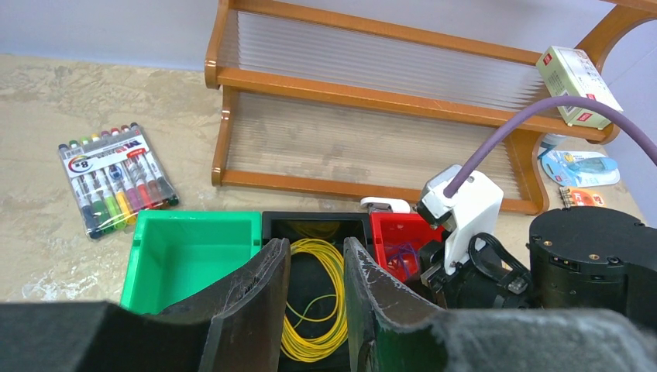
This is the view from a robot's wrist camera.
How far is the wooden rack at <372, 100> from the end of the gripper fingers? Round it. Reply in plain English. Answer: Approximately 0.25 m.
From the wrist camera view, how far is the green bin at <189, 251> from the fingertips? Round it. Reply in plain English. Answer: Close to 0.30 m.
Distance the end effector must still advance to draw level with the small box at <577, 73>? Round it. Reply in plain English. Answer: 0.30 m from the fingertips.
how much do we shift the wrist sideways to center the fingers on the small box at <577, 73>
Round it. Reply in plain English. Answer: My estimate is 0.31 m to the right.
